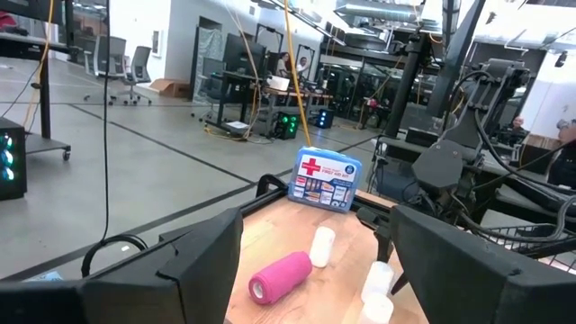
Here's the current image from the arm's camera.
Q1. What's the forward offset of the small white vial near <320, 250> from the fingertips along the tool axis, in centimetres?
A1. About 30.9 cm, forward only.

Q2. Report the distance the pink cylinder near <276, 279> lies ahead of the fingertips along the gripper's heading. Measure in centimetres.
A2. 21.9 cm ahead.

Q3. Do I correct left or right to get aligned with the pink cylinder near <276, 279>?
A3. Left!

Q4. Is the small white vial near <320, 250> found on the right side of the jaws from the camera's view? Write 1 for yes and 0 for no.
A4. 1

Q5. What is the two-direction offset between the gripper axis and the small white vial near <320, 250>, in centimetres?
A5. Go 3.9 cm to the right and 24.3 cm down.

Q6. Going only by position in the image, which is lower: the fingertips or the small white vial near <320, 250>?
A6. In the image, the small white vial near <320, 250> appears lower than the fingertips.

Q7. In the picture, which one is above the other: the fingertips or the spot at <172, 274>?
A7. The fingertips appear above the spot at <172, 274> in the picture.

